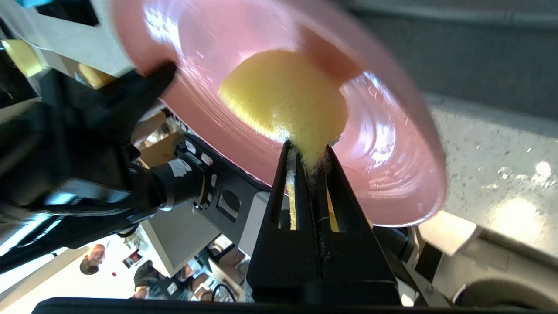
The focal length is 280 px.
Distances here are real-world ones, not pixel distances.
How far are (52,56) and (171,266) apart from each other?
1216mm

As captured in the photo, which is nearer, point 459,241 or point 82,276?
point 459,241

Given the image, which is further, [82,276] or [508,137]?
[82,276]

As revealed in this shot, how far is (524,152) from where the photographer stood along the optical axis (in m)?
0.196

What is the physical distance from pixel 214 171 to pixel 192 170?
41mm

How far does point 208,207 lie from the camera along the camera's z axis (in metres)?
0.577

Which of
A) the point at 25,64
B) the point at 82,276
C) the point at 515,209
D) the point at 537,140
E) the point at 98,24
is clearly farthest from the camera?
the point at 82,276

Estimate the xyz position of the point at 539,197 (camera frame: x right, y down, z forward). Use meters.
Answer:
(0.191, 0.029, 0.204)

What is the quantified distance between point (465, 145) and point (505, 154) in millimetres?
26

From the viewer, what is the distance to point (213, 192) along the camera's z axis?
55.7cm

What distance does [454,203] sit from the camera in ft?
0.818

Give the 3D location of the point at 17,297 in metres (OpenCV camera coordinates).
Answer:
(-2.794, 1.491, 2.985)

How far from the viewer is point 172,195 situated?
49.5 cm

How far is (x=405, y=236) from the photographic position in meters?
0.507

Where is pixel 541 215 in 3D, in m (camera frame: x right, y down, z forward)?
(0.197, 0.043, 0.210)

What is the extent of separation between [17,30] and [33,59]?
0.360 feet

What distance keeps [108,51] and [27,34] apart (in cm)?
58.2

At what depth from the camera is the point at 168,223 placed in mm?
1583

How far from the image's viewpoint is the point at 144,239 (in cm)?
146.8

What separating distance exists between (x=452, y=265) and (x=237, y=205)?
981 mm

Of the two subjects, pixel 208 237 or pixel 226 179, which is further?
pixel 208 237

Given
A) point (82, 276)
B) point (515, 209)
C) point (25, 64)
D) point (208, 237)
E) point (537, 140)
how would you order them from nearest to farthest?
point (537, 140)
point (515, 209)
point (25, 64)
point (208, 237)
point (82, 276)

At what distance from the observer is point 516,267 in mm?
1041
